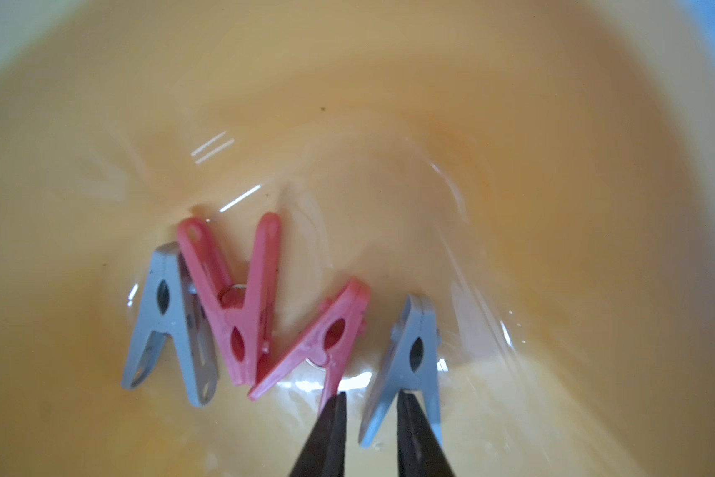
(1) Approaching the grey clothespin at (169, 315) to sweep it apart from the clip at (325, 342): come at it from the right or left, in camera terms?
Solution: right
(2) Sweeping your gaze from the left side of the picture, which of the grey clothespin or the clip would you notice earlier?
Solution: the grey clothespin
